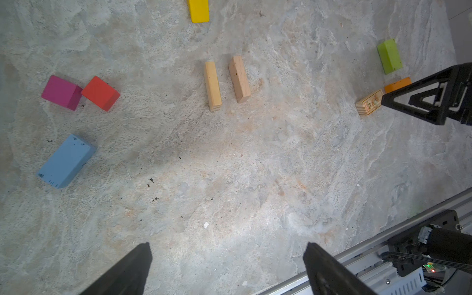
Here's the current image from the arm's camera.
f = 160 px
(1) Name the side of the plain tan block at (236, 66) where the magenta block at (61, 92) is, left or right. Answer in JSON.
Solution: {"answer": "left"}
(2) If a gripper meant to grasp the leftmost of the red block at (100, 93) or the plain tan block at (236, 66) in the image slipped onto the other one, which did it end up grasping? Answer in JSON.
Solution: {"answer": "the plain tan block"}
